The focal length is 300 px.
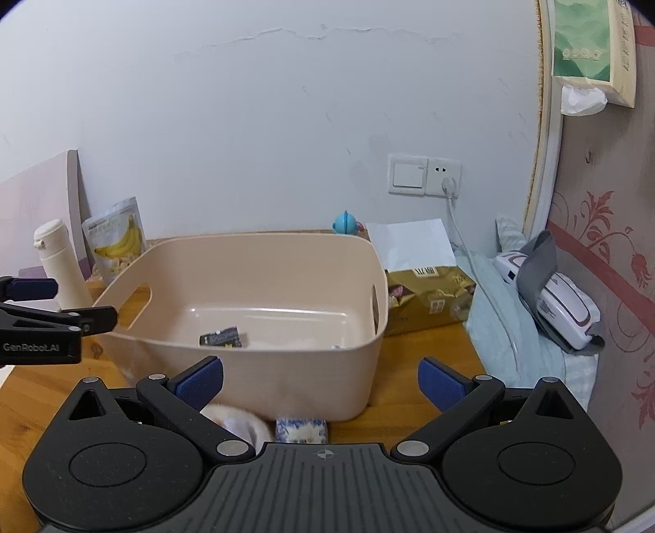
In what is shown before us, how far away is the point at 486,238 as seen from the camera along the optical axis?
2.354 feet

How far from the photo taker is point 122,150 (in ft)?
1.853

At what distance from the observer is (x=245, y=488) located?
0.045m

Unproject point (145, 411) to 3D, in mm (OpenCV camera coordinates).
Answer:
(-54, 37, 75)

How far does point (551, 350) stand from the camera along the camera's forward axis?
41.0cm

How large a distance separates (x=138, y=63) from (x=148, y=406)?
29.83 inches

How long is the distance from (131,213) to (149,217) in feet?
0.612

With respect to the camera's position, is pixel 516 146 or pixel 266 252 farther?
pixel 516 146

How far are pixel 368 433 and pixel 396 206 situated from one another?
0.534 meters

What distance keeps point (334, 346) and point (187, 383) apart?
0.958 feet

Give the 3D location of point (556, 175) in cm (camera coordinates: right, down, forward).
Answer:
(56.8, -27.7, 55.3)

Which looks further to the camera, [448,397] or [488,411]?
[448,397]

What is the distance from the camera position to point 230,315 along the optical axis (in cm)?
42.8

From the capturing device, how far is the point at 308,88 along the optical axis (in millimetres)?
528

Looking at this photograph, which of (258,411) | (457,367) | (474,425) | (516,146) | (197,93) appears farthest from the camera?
(516,146)

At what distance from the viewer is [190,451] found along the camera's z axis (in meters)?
0.053

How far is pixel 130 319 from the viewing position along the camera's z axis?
42.5 cm

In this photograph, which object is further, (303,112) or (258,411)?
(303,112)

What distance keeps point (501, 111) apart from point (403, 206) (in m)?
0.346

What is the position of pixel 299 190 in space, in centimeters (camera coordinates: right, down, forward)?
(-5.5, -21.7, 65.1)

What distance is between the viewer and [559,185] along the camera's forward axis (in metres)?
0.550

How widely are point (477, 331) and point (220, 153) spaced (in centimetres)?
60.5

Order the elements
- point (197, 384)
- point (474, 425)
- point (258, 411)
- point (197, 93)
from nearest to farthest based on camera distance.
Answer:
point (474, 425)
point (197, 384)
point (258, 411)
point (197, 93)
